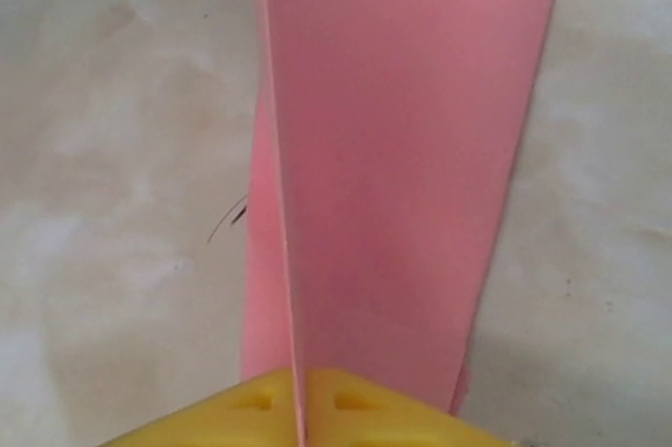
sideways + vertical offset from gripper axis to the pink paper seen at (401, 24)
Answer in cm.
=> 2 centimetres to the right, 3 centimetres up
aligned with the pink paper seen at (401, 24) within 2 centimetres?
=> no
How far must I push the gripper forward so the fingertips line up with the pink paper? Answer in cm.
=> 8 centimetres
